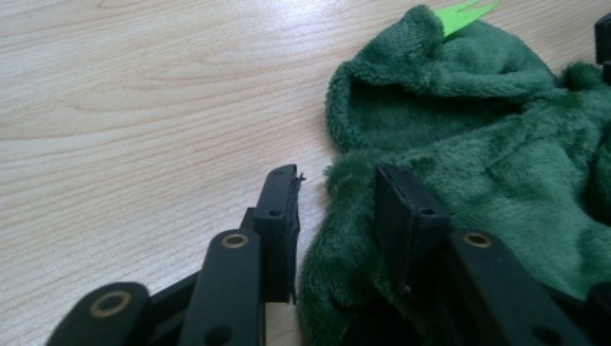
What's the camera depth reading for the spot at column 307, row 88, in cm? 13.9
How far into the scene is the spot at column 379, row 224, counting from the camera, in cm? 8.4
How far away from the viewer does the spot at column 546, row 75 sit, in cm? 10.7
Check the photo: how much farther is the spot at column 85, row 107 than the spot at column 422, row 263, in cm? 5.2
